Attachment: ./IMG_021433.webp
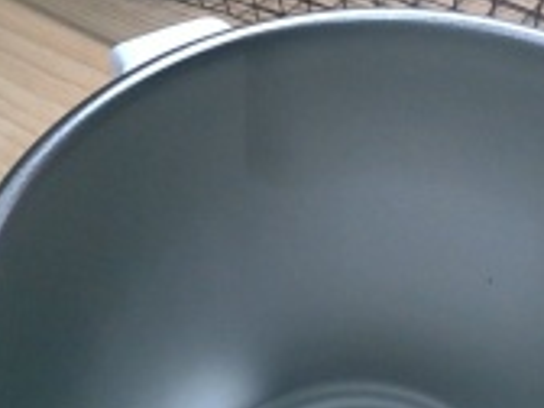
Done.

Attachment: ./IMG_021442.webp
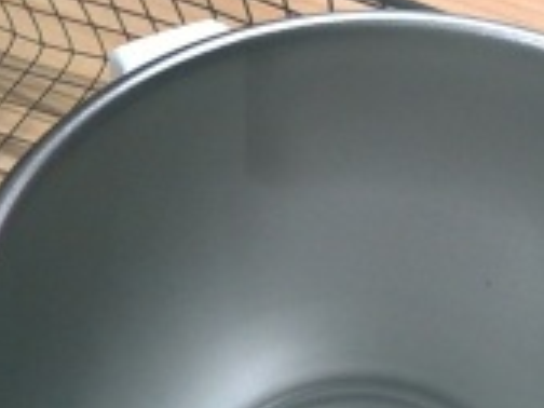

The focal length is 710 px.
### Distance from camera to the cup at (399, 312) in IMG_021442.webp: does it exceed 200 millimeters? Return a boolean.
False

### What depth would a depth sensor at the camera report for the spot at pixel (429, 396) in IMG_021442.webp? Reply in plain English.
112 millimeters or so.

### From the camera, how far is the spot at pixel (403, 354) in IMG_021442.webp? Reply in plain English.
Around 111 millimeters.

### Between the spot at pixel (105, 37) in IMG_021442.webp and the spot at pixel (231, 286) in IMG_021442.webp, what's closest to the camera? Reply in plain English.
Pretty sure it's the spot at pixel (231, 286) in IMG_021442.webp.

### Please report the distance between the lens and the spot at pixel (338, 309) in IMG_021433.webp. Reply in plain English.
About 109 millimeters.

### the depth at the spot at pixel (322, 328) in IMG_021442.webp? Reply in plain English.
The camera is 110 millimeters from the spot at pixel (322, 328) in IMG_021442.webp.

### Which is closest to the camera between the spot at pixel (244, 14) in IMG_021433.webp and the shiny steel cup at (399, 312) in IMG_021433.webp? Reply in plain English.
the shiny steel cup at (399, 312) in IMG_021433.webp

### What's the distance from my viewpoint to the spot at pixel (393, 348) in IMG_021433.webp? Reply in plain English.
110 millimeters, roughly.

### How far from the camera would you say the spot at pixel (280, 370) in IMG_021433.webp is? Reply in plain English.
Estimated at 112 millimeters.

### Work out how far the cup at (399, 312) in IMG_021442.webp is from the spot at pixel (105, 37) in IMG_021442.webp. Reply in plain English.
Roughly 194 millimeters in a straight line.

